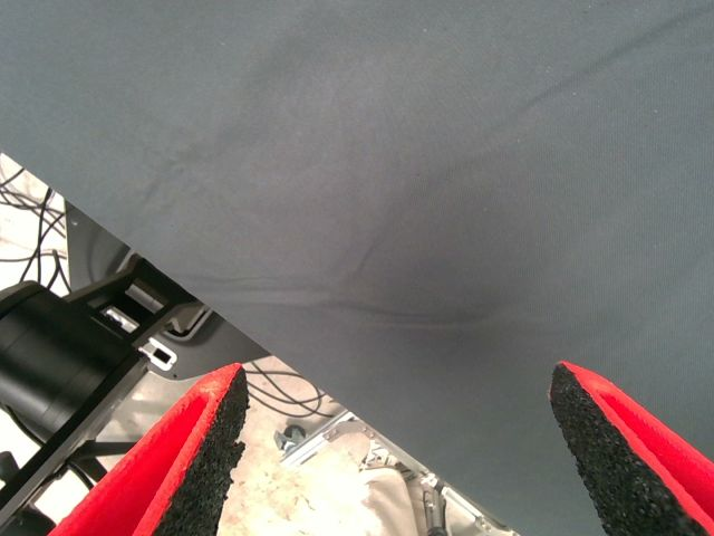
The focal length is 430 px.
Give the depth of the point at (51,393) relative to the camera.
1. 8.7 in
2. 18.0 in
2
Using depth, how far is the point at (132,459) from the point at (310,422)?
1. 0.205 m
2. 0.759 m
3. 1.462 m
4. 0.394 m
3
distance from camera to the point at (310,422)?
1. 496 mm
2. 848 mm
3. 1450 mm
3
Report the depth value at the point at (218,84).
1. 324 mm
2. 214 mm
2
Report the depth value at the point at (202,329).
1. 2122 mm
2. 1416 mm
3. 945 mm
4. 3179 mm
3
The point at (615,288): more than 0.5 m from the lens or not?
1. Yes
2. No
2
